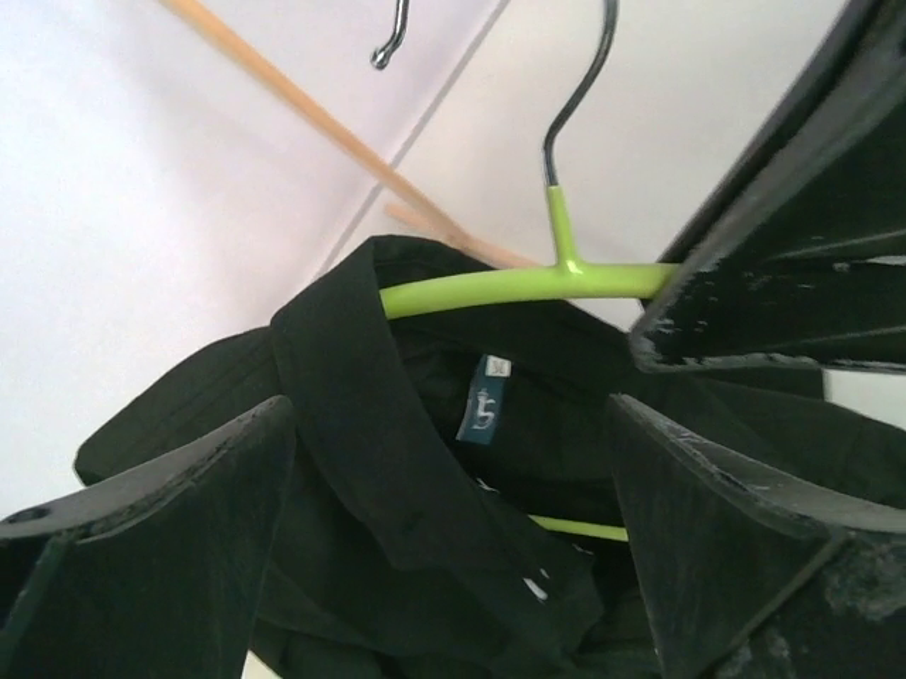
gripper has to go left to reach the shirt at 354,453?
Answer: yes
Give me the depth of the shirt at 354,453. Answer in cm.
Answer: It's 16.5 centimetres away.
